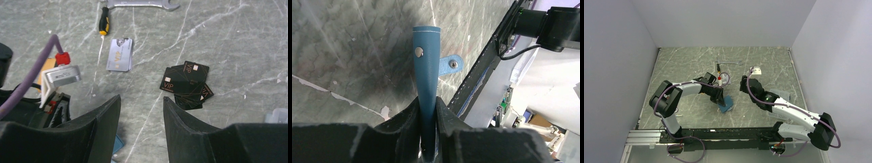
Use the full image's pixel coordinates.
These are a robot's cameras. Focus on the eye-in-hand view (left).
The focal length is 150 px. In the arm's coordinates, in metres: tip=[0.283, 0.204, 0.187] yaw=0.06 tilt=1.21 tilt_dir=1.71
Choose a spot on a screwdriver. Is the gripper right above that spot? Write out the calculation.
Screwdriver: pixel (104, 22)
Spot straight below the gripper: (161, 115)
Offset right in the picture: about -0.139 m
Offset up in the picture: about 0.238 m
Picture right, in the arm's axes = (cos(yaw), sin(yaw)) = (cos(0.06), sin(0.06)) = (0.998, 0.060)
Picture up, in the arm's axes = (-sin(yaw), cos(yaw)) = (-0.060, 0.998)
Move = offset right * picture right + offset up * picture up = -0.139 * (0.998, 0.060) + 0.238 * (-0.060, 0.998) = (-0.153, 0.229) m
Target = tip + move = (0.283, 0.204) + (-0.153, 0.229) = (0.130, 0.433) m
Length of the move = sqrt((-0.153)^2 + 0.229^2) = 0.275 m
Lined up (within 0.02 m)? 0.275 >= 0.02, so no
